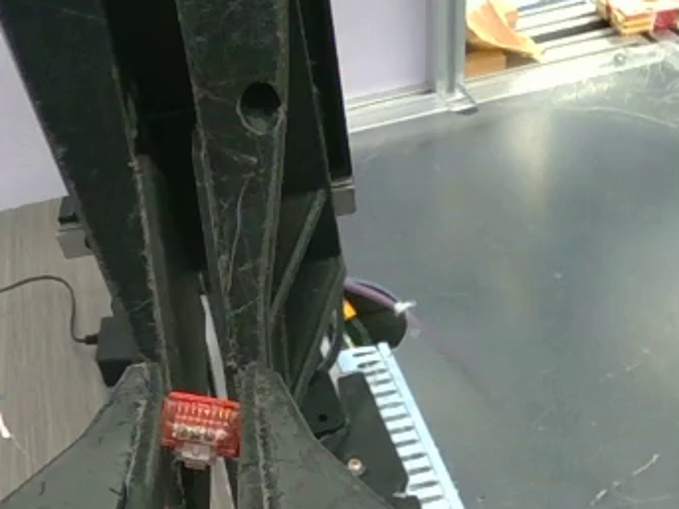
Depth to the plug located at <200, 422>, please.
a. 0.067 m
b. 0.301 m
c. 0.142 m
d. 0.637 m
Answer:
c
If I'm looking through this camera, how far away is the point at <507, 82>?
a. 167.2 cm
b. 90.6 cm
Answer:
b
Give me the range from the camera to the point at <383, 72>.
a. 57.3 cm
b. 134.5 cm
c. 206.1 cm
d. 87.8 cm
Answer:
d
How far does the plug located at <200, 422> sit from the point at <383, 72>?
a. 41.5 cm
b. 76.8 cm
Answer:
b
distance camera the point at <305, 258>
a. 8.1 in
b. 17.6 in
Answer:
a
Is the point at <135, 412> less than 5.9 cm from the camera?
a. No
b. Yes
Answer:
a
